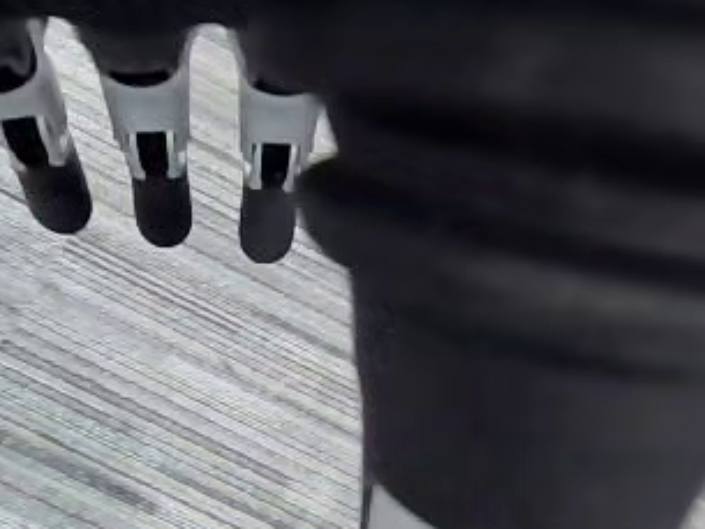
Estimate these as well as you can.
<question>From where this photo was taken, how far away is the point at [440, 458]?
A: 3.8 cm B: 6.1 cm</question>
<answer>B</answer>
<question>Determine whether the point at [320, 474] or the point at [347, 112] is closer to the camera.
A: the point at [320, 474] B: the point at [347, 112]</question>
<answer>B</answer>
<question>Work out how far the point at [8, 345] is from the point at [440, 458].
A: 32.9 cm B: 19.6 cm C: 55.3 cm D: 11.7 cm</question>
<answer>C</answer>
<question>The point at [8, 345] is further than the point at [627, 5] by how much?
A: 48.3 cm B: 100.6 cm</question>
<answer>A</answer>
<question>Camera-to-point at [273, 398] range?
A: 58.2 cm B: 104.6 cm C: 32.4 cm D: 18.0 cm</question>
<answer>A</answer>
<question>How far is the point at [273, 398] located from the point at [276, 430]?
A: 10.7 cm B: 5.5 cm C: 20.9 cm D: 2.8 cm</question>
<answer>D</answer>
<question>Checking: how far is the point at [276, 430] from my camera right now?
A: 121.2 cm B: 57.2 cm</question>
<answer>B</answer>
